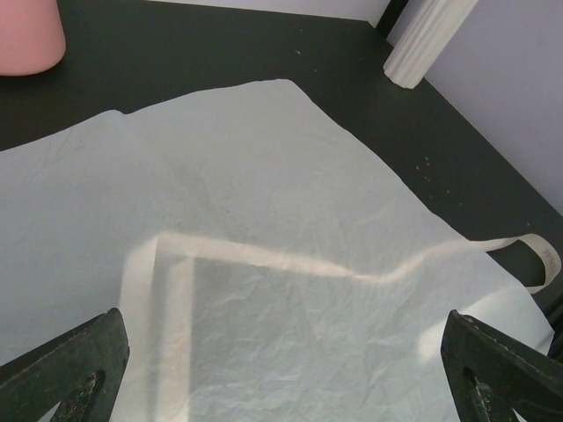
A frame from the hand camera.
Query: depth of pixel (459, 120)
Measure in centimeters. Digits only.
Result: 70.9
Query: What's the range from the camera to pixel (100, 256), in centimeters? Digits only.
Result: 29.8
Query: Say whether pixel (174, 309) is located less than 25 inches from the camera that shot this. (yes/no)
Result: Yes
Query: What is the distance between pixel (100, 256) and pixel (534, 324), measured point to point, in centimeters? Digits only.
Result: 49.8
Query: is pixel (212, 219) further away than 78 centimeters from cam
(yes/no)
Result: No
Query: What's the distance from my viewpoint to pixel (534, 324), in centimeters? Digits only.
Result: 42.4
